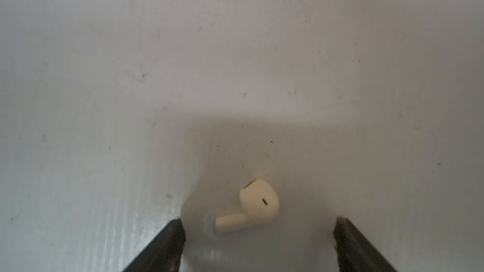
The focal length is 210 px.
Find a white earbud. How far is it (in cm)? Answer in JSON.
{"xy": [260, 205], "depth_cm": 9.9}
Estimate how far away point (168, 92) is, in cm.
9.9
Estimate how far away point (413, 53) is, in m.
0.102
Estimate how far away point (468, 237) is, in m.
0.099
